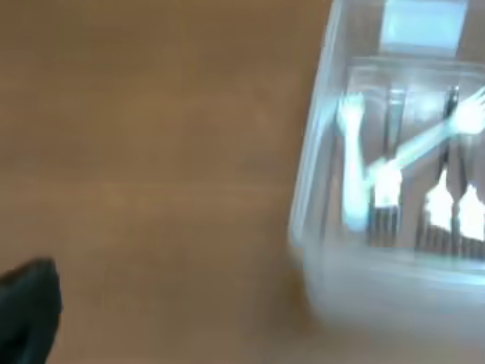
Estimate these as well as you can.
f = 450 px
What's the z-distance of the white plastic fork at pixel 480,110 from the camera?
448 mm

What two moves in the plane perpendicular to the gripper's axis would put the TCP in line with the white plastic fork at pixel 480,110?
Right: 197 mm / down: 115 mm

